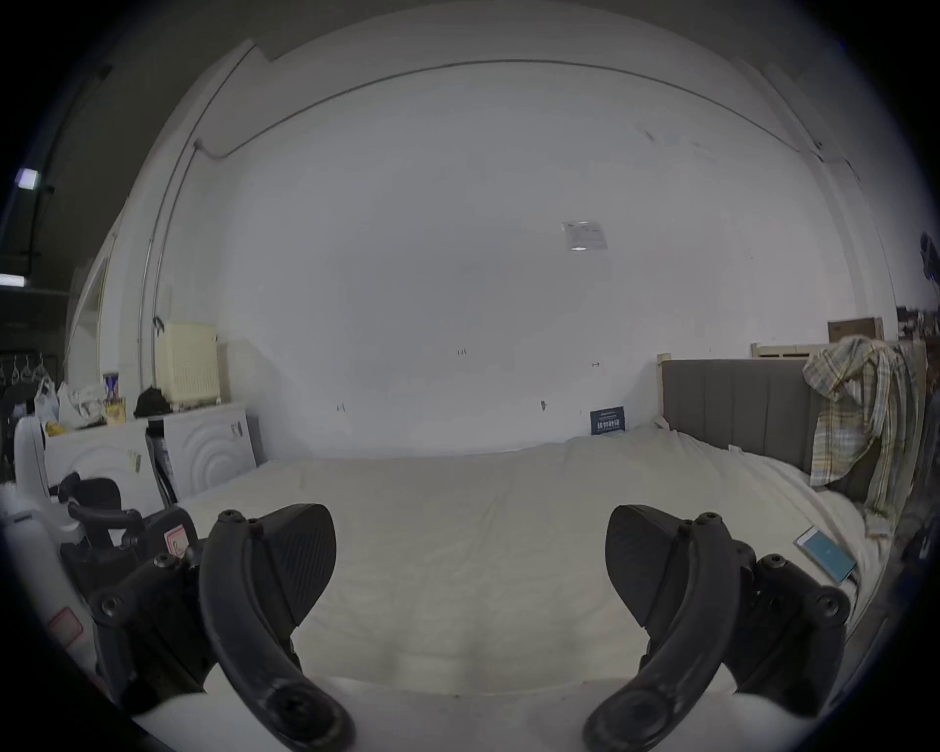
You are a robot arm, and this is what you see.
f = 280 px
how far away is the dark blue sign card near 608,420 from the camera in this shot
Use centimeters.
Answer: 119.7
